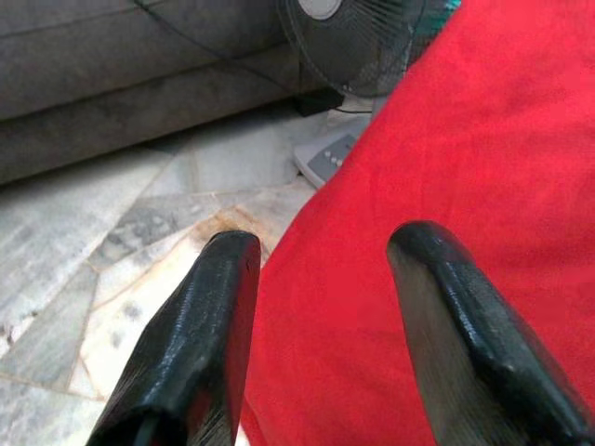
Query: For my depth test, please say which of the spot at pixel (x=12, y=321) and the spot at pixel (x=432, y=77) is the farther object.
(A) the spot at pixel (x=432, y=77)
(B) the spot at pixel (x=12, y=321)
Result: B
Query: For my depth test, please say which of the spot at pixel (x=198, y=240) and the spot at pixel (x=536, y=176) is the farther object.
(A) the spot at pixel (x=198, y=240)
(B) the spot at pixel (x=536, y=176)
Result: A
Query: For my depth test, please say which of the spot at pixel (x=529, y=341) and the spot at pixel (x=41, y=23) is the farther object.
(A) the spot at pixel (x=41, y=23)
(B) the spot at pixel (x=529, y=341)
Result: A
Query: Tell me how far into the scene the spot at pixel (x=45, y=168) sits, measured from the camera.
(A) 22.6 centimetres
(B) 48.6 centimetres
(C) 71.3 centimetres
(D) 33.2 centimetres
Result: C
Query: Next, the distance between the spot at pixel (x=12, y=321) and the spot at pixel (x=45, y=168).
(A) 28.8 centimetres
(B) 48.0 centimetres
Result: A
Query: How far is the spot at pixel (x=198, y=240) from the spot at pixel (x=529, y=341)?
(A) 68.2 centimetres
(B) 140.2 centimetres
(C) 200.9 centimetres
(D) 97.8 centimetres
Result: A
